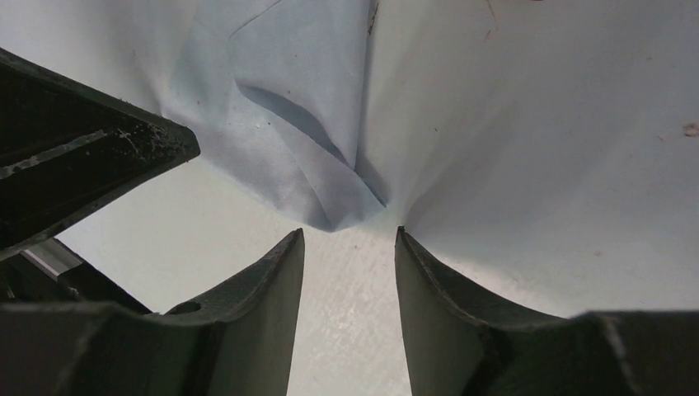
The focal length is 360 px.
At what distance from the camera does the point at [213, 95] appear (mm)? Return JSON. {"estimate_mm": 166}
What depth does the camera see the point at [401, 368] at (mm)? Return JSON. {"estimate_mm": 181}
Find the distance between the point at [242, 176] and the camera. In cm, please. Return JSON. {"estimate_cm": 17.6}
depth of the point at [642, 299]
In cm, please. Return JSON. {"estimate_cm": 12.4}
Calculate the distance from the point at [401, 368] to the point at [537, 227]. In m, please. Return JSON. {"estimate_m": 0.101}
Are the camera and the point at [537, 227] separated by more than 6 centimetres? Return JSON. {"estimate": true}
